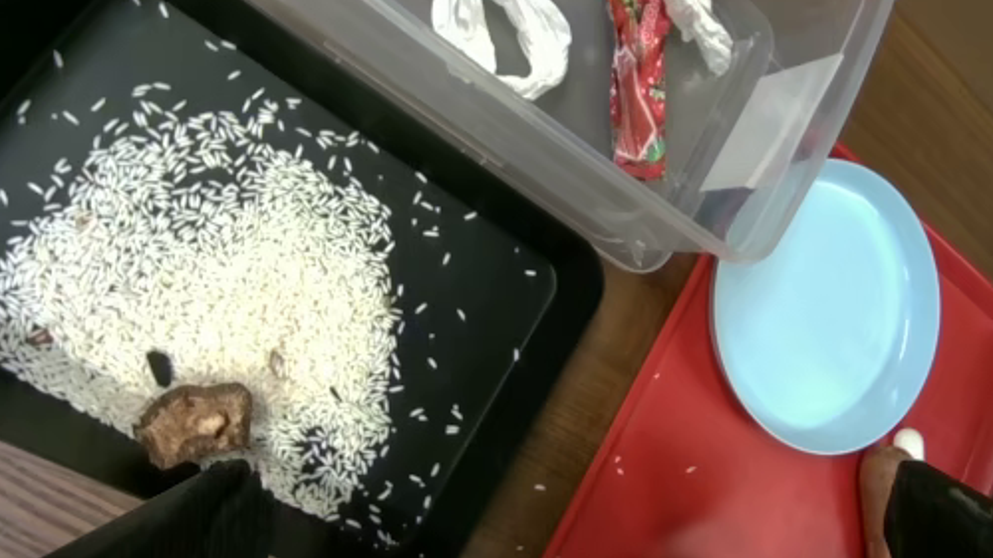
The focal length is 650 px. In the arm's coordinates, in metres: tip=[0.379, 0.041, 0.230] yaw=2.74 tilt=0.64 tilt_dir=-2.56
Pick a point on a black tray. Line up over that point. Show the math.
Black tray: pixel (54, 4)
Where the gripper would land: (388, 362)
Gap right in the image ~ -0.137 m
Gap up in the image ~ 0.148 m
Image right, in the arm's axes = (cos(yaw), sin(yaw)) = (cos(2.74), sin(2.74)) = (-0.920, 0.391)
Image up, in the arm's axes = (-sin(yaw), cos(yaw)) = (-0.391, -0.920)
Move = gap right * image right + gap up * image up = -0.137 * (-0.920, 0.391) + 0.148 * (-0.391, -0.920) = (0.068, -0.190) m
Goal = tip + move = (0.379, 0.041) + (0.068, -0.190) = (0.447, -0.149) m
Distance to move = sqrt(0.068**2 + (-0.190)**2) = 0.202 m
Lined up before the move (within 0.02 m)? 0.202 >= 0.02, so no
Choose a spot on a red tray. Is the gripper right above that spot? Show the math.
Red tray: pixel (747, 523)
Where the gripper would land: (388, 362)
Gap right in the image ~ 0.215 m
Gap up in the image ~ -0.103 m
Image right, in the arm's axes = (cos(yaw), sin(yaw)) = (cos(2.74), sin(2.74)) = (-0.920, 0.391)
Image up, in the arm's axes = (-sin(yaw), cos(yaw)) = (-0.391, -0.920)
Move = gap right * image right + gap up * image up = 0.215 * (-0.920, 0.391) + (-0.103) * (-0.391, -0.920) = (-0.158, 0.179) m
Goal = tip + move = (0.379, 0.041) + (-0.158, 0.179) = (0.221, 0.220) m
Distance to move = sqrt((-0.158)**2 + 0.179**2) = 0.239 m
Lined up (within 0.02 m)? 0.239 >= 0.02, so no
